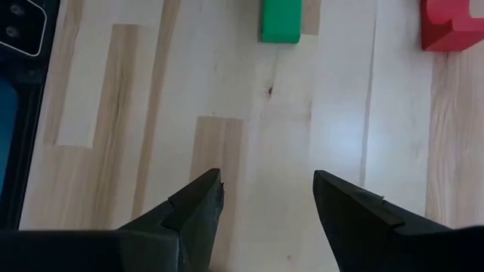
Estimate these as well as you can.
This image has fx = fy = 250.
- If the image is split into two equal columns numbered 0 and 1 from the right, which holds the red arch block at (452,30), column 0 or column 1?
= column 0
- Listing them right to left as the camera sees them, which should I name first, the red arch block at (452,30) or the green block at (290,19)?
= the red arch block
